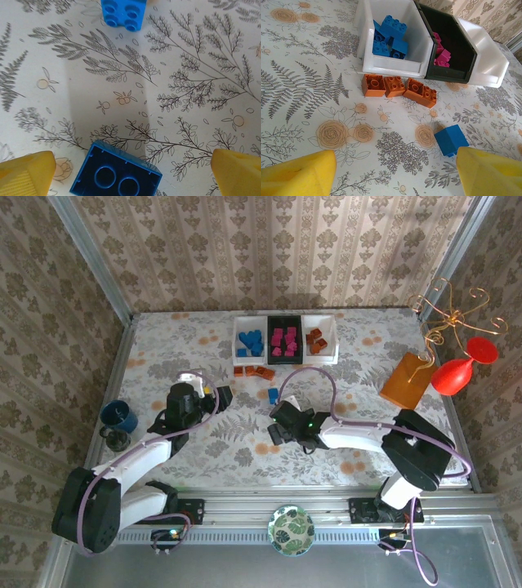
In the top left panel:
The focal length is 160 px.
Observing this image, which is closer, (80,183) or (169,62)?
(80,183)

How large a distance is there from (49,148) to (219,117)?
13.4 cm

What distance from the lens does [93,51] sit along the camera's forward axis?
0.130 metres

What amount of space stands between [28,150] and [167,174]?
10.4 cm

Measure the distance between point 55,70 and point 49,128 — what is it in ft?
0.149

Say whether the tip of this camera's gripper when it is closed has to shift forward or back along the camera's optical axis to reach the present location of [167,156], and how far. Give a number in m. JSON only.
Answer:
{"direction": "forward", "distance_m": 0.028}

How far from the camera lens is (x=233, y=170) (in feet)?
0.250

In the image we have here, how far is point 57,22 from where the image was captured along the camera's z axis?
131 mm

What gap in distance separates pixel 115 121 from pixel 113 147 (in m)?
0.020

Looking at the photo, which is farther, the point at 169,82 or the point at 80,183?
the point at 169,82

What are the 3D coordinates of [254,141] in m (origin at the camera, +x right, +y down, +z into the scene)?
(0.099, 0.035, 0.128)

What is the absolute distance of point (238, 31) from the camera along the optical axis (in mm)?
141

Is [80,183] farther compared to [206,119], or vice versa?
[206,119]

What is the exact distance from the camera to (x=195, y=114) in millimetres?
128

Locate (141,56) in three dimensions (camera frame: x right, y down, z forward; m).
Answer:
(0.008, -0.034, 0.132)

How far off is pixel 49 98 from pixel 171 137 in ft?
0.323

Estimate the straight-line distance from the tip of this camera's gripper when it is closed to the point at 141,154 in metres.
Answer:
0.029

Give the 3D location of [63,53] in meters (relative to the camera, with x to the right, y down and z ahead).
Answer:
(-0.055, -0.036, 0.128)

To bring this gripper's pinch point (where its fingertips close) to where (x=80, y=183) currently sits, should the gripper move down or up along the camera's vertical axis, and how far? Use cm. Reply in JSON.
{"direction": "down", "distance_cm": 1.8}

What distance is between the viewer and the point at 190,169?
0.121 meters

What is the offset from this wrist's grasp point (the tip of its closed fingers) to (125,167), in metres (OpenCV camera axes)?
(-0.005, 0.011, 0.011)

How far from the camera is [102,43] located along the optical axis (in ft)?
0.431

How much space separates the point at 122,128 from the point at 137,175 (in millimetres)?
35

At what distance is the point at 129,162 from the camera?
10.6 cm

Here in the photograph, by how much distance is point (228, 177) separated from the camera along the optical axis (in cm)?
7.9
